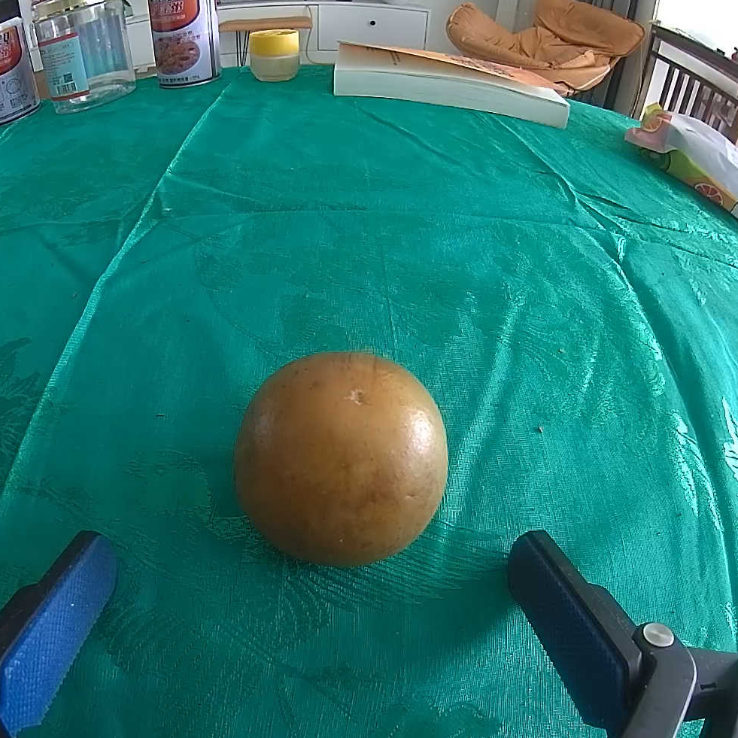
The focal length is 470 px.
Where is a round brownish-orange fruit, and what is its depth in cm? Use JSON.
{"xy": [338, 460], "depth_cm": 8.5}
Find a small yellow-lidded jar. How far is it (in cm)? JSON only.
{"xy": [271, 49], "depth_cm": 32.3}
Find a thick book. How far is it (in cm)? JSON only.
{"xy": [384, 73], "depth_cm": 29.9}
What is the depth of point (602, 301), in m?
0.169
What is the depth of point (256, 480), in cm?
9.1
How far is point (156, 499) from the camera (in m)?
0.120
